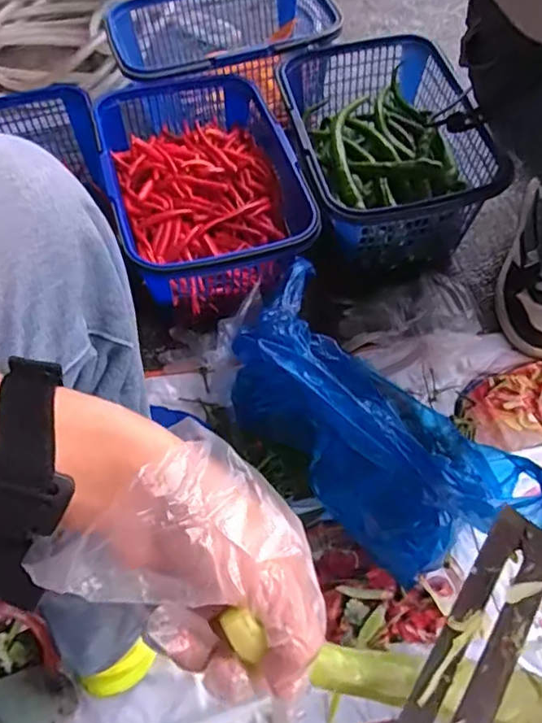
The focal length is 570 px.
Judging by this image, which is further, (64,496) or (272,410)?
(272,410)

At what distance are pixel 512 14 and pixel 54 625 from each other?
653 mm

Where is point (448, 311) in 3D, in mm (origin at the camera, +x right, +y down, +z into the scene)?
(226, -63, 730)

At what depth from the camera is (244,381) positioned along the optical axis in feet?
2.149

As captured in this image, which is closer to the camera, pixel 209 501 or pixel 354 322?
pixel 209 501

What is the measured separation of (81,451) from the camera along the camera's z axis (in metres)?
0.226

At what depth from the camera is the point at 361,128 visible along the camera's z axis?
830mm

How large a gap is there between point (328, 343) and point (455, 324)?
0.215 metres

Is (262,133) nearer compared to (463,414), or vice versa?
(463,414)

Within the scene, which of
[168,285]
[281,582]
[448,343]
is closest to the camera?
[281,582]

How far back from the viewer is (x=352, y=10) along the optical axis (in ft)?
3.692

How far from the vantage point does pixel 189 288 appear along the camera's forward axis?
2.275 feet

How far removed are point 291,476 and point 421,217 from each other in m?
0.347

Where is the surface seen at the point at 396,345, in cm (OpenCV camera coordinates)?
(16.0, -2.1, 72.7)

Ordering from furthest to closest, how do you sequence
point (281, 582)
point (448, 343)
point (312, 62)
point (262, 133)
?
point (262, 133), point (312, 62), point (448, 343), point (281, 582)

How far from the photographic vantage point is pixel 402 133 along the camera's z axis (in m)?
0.839

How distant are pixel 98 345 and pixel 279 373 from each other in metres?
0.334

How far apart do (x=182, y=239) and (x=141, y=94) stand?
9.01 inches

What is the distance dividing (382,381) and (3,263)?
1.700ft

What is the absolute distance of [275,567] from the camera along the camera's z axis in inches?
8.59

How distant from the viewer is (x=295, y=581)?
0.221 meters

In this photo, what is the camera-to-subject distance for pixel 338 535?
636 millimetres

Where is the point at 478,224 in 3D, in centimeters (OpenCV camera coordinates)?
(30.6, -20.3, 84.2)
